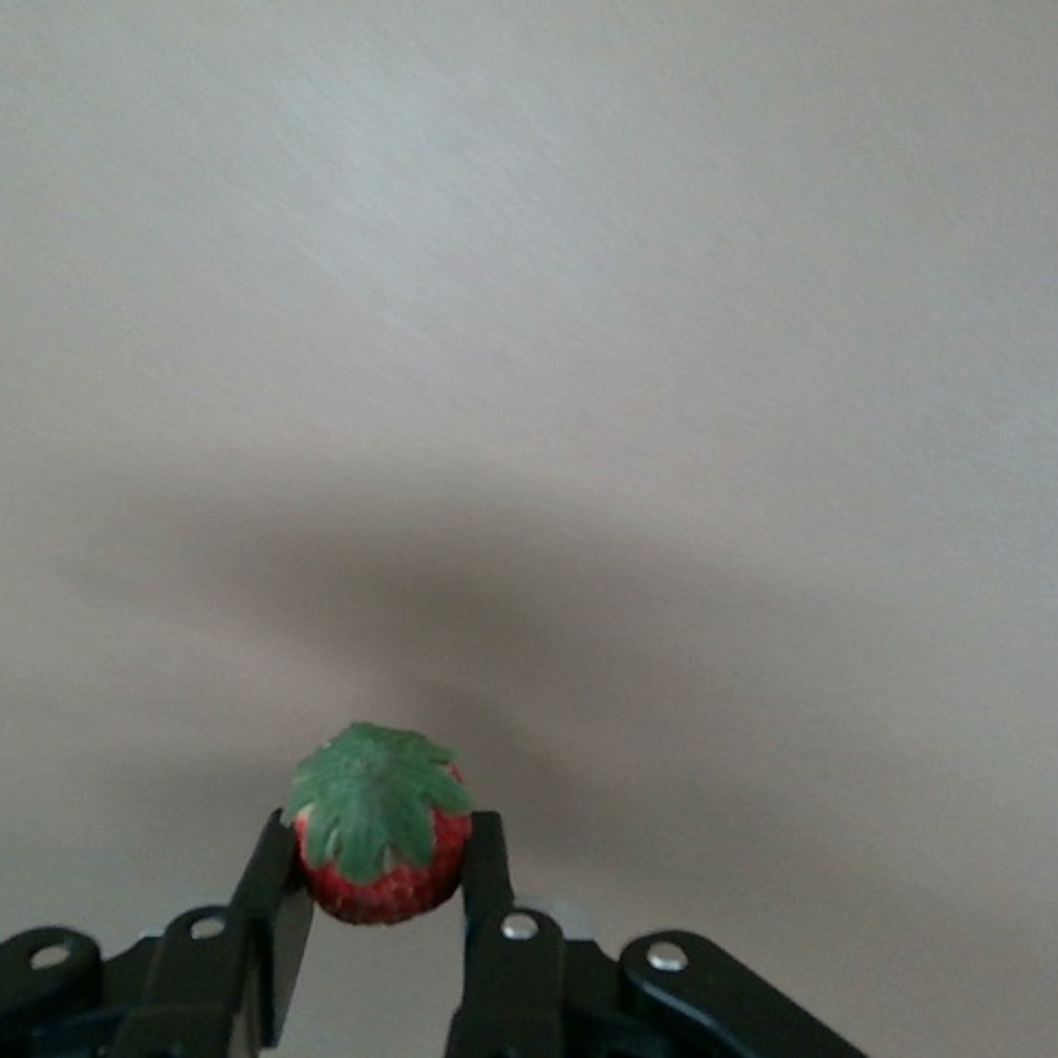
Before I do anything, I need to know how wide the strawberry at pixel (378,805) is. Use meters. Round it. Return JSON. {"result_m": 0.03}
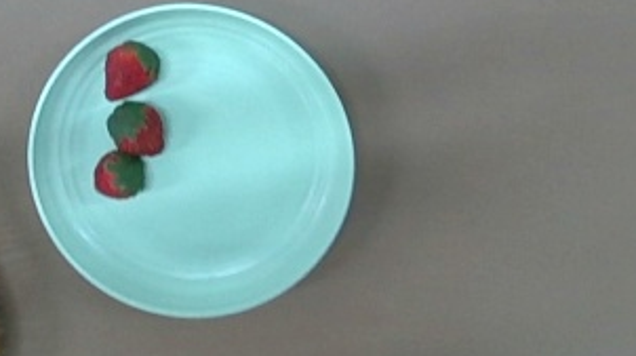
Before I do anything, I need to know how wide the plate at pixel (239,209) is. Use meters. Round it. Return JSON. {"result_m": 0.20}
